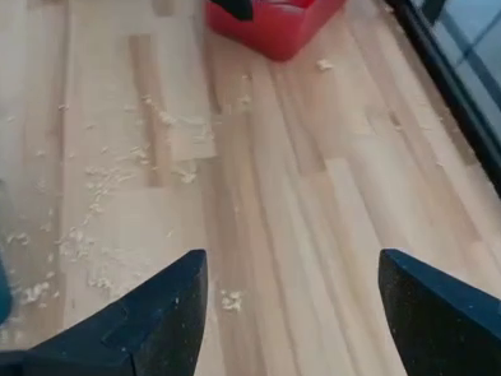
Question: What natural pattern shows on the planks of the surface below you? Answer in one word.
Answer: Grain

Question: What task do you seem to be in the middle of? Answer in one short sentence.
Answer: I seem to be cleaning up small pale crumbs scattered across a surface.

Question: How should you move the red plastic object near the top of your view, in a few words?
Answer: Grip its rim and keep it level.

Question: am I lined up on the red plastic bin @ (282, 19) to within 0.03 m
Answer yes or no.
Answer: No.

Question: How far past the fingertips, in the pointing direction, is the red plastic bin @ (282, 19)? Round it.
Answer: 0.36 m.

